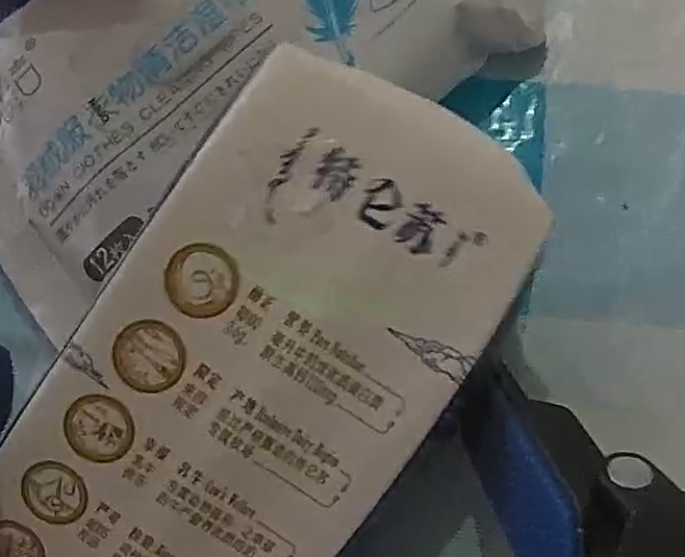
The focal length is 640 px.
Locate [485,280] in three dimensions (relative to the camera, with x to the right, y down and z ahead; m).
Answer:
(0.022, 0.001, 0.096)

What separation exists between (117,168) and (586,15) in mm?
121

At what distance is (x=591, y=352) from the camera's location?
12.6 cm

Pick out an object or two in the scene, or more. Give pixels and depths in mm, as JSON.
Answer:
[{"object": "white milk carton", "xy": [242, 403], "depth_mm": 94}, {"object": "feather-printed pouch", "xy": [231, 28], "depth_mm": 130}]

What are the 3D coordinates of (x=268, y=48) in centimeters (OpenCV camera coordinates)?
(-1.5, -4.9, 13.0)

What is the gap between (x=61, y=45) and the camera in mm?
132

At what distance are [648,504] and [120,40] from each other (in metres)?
0.137

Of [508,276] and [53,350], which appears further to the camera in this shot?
[53,350]

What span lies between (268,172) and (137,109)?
5.3cm

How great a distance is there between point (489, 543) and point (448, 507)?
0.039 feet

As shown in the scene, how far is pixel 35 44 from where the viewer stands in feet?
0.438

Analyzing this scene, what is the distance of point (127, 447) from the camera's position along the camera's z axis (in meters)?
0.093

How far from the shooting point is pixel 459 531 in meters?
0.122

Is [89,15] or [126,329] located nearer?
[126,329]

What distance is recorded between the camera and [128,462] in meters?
0.093

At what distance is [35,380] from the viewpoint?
0.148 meters

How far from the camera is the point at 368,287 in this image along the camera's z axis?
9.5 centimetres
